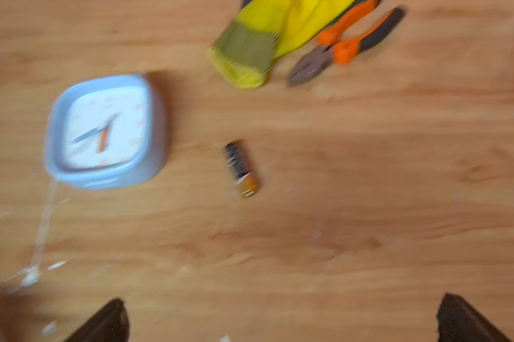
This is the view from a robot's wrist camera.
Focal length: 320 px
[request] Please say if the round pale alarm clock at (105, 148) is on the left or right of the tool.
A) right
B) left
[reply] B
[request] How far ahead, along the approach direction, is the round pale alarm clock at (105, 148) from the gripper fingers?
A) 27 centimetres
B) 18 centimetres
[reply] B
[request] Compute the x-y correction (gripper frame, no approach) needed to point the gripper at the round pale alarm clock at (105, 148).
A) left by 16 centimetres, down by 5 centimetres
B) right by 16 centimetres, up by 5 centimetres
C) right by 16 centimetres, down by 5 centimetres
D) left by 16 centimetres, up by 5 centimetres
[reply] A
